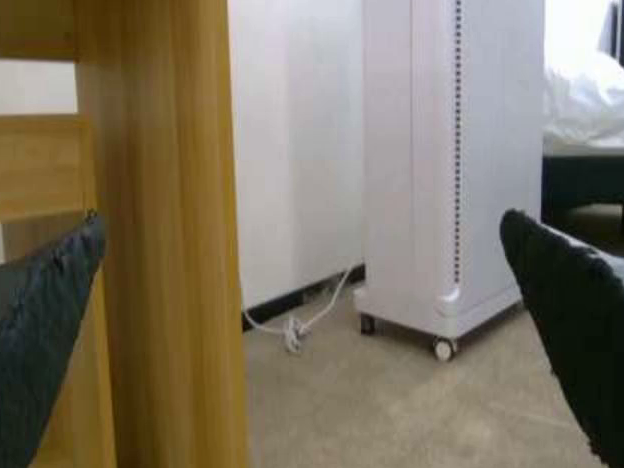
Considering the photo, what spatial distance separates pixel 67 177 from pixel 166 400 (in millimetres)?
269

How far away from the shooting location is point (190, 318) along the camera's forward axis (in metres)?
0.608

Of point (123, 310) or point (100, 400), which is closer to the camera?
point (100, 400)

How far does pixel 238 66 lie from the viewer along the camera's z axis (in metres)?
1.430

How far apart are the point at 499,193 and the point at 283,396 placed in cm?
68.8

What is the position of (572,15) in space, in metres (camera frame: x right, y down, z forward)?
(1.940, -1.232, 3.796)

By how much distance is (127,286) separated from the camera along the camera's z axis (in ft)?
2.335

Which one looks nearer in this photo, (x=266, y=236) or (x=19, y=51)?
(x=19, y=51)

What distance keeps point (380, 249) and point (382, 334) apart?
20.7 cm

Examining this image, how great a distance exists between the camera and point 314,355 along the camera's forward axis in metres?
1.309

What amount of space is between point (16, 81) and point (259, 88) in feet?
2.317

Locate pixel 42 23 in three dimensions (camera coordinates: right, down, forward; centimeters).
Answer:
(-42.0, -24.6, 71.1)

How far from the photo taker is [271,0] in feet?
4.957

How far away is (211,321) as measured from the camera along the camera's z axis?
0.581 metres

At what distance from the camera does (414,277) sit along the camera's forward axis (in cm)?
126.6

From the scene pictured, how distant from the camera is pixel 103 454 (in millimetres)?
622

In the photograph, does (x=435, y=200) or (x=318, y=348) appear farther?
(x=318, y=348)

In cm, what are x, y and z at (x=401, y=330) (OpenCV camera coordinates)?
(25.4, 21.0, 143.3)

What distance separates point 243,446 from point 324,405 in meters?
0.485

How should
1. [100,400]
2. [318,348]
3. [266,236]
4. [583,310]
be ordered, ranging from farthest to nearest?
1. [266,236]
2. [318,348]
3. [100,400]
4. [583,310]

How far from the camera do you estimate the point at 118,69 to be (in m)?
0.660

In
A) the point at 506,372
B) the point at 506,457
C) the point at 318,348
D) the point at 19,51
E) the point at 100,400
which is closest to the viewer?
the point at 100,400

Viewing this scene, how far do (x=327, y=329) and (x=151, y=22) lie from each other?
100.4 centimetres
